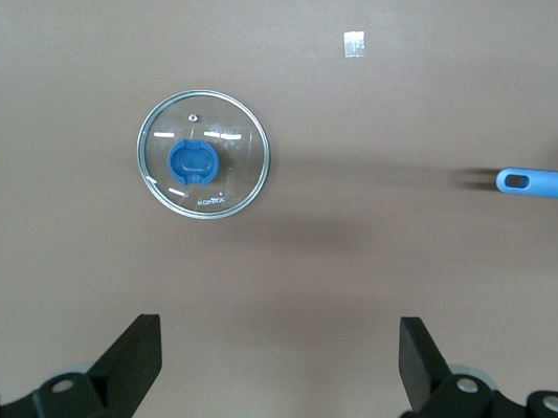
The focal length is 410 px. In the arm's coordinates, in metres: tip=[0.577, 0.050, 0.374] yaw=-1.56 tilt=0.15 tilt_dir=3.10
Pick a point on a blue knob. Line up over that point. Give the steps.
Blue knob: at (192, 158)
Going straight down, the gripper lands at: (301, 149)
Error right in the picture ≈ -0.132 m
Error up in the picture ≈ 0.000 m
Picture right, in the arm's axes = (cos(yaw), sin(yaw)) = (cos(-1.56), sin(-1.56)) = (0.011, -1.000)
Picture up, in the arm's axes = (-sin(yaw), cos(yaw)) = (1.000, 0.011)
Move = error right · picture right + error up · picture up = -0.132 · (0.011, -1.000) + 0.000 · (1.000, 0.011) = (-0.001, 0.132) m
Target = tip + move = (0.577, 0.050) + (-0.001, 0.132) = (0.576, 0.182) m
Length of the move = √((-0.001)² + 0.132²) = 0.132 m
Lined up before moving (within 0.02 m)? 0.132 ≥ 0.02, so no
